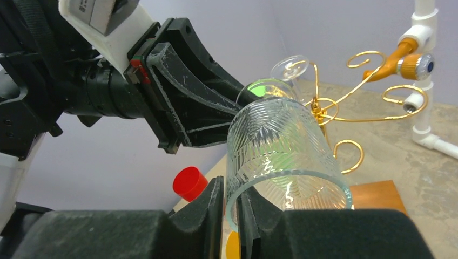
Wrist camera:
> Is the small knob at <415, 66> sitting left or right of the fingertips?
right
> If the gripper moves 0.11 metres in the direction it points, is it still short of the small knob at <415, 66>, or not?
yes
